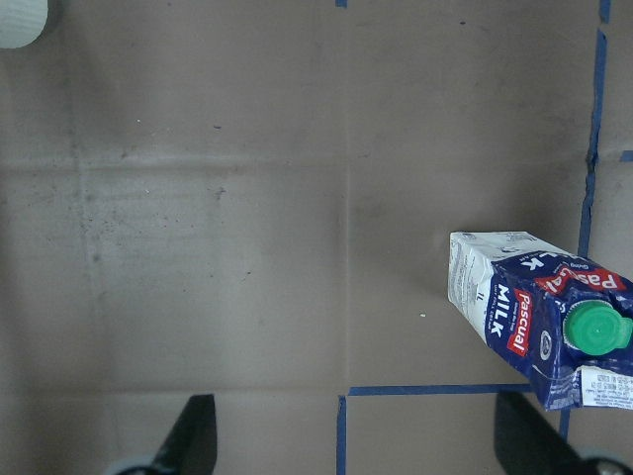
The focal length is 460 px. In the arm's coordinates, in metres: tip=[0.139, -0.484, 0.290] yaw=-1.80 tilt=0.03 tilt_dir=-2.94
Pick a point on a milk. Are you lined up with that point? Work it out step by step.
Milk: at (534, 312)
Where the gripper would land: (329, 260)
Offset right in the image ≈ 0.126 m
Offset up in the image ≈ -0.010 m
Image right, in the arm's axes = (cos(yaw), sin(yaw)) = (cos(-1.80), sin(-1.80)) = (-0.227, -0.974)
Image up, in the arm's axes = (-sin(yaw), cos(yaw)) = (0.974, -0.227)
Move = offset right × image right + offset up × image up = 0.126 × (-0.227, -0.974) + (-0.010) × (0.974, -0.227) = (-0.038, -0.120) m
Goal = tip + move = (0.139, -0.484) + (-0.038, -0.120) = (0.101, -0.604) m
Length of the move = √((-0.038)² + (-0.120)²) = 0.126 m
Lined up (within 0.02 m)? 0.126 ≥ 0.02, so no
